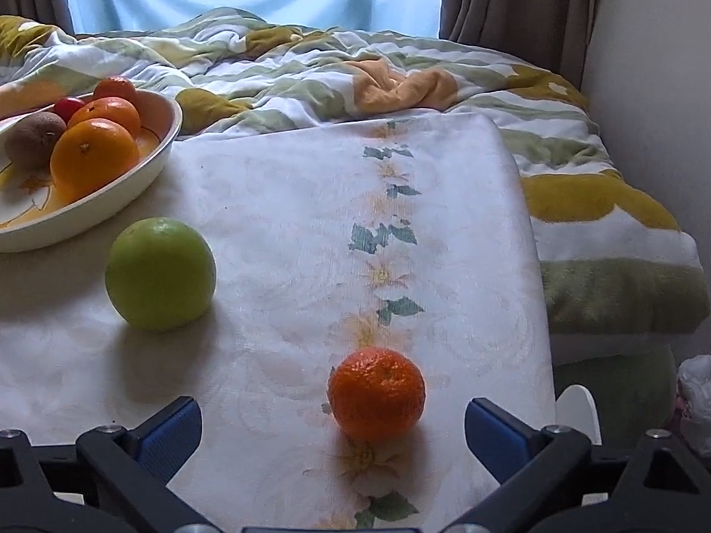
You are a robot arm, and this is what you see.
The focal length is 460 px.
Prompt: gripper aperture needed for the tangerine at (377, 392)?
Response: I'd say 1.4 inches.

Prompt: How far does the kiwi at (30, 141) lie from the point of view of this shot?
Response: About 11.1 inches from the camera.

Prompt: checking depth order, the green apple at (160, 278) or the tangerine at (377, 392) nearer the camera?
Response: The tangerine is nearer.

